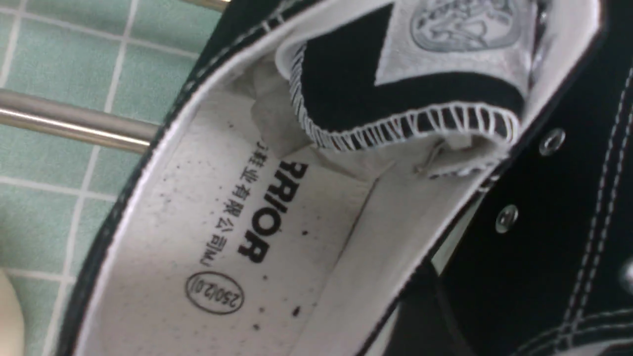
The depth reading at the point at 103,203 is 199 millimetres.
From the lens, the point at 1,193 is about 192 millimetres away.
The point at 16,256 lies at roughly 190 millimetres from the camera.
